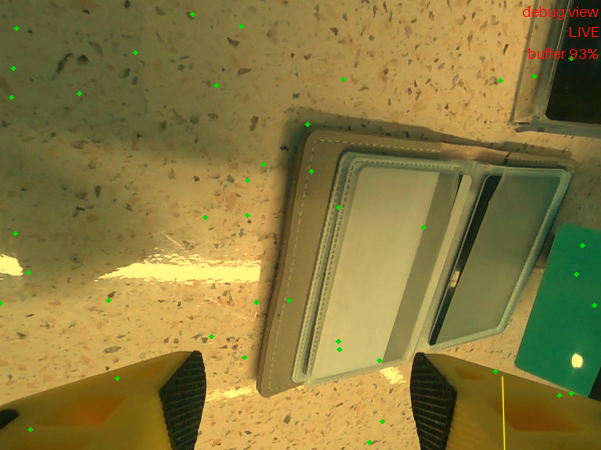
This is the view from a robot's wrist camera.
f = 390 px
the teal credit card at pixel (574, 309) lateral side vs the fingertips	right
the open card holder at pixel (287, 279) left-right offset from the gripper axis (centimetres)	left: 0.7
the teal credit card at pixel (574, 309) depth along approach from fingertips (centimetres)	8.5
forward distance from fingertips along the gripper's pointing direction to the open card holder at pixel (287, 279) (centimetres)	4.3
